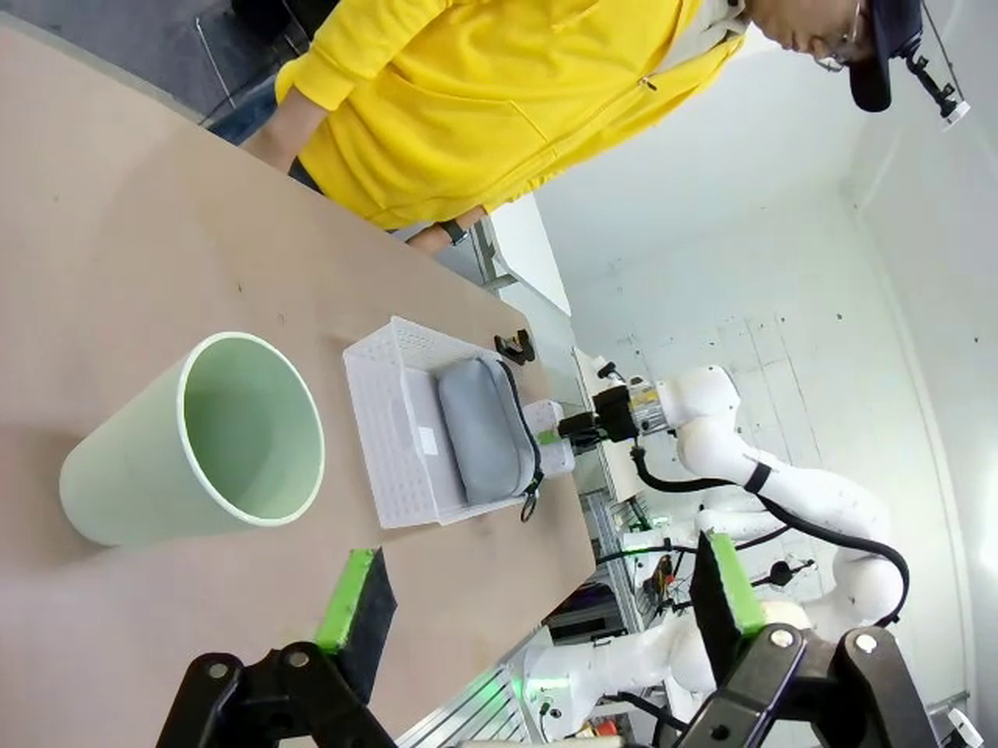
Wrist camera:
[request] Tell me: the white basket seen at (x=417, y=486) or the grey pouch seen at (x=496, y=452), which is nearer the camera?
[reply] The white basket.
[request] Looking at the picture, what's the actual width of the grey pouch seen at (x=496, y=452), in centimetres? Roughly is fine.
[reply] Approximately 10 centimetres.
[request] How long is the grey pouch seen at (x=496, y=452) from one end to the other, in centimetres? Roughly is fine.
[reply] Approximately 18 centimetres.
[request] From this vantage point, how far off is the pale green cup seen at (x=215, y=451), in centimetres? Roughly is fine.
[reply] Approximately 29 centimetres.
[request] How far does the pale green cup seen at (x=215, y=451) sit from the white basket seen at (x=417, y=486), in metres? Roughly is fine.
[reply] Approximately 0.26 metres.
